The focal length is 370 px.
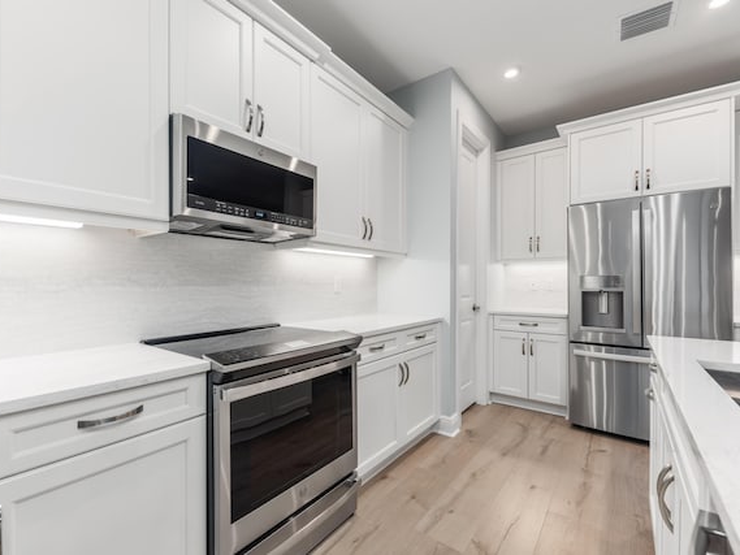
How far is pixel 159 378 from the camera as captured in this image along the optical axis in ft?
3.75

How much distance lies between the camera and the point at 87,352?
1391mm

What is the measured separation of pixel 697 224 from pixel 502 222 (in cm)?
152

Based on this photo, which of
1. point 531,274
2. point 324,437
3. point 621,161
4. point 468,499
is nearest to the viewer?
point 324,437

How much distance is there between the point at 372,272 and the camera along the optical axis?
3.16 metres

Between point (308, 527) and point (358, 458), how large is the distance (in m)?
0.46

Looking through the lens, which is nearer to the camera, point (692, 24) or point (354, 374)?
point (354, 374)

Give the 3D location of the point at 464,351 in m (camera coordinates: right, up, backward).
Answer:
(0.84, -0.66, -3.37)

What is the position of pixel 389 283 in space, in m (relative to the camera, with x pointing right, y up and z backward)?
(0.16, -0.06, -3.17)

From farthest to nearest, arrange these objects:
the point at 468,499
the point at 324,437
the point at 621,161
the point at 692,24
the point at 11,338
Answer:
the point at 621,161 → the point at 692,24 → the point at 468,499 → the point at 324,437 → the point at 11,338

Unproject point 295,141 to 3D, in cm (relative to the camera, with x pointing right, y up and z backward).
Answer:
(-41, 75, -202)

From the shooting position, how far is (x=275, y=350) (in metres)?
1.50

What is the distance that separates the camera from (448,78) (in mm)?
2923

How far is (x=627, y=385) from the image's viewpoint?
9.54ft

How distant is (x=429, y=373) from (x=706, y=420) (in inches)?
79.6

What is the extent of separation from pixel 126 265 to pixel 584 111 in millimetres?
4091

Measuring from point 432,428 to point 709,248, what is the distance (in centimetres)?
232

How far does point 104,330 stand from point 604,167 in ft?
11.8

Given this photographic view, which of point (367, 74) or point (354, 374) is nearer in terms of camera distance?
point (354, 374)

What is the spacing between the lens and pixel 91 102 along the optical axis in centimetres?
126

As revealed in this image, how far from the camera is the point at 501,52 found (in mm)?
2734

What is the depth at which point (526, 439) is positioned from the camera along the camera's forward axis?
2.89 meters

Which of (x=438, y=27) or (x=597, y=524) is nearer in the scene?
(x=597, y=524)
